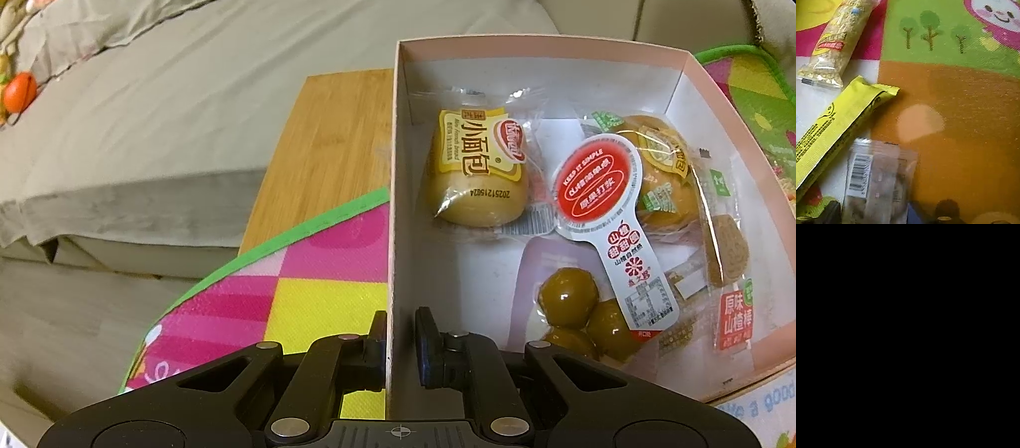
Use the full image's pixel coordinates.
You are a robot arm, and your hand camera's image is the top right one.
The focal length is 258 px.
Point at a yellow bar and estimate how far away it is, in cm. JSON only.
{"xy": [821, 150], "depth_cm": 16.5}
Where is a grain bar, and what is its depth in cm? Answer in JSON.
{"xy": [845, 29], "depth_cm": 19.4}
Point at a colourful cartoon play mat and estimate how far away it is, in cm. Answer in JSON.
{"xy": [966, 105], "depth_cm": 18.5}
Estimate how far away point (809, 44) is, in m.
0.21
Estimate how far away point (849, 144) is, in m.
0.18
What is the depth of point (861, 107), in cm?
17.5
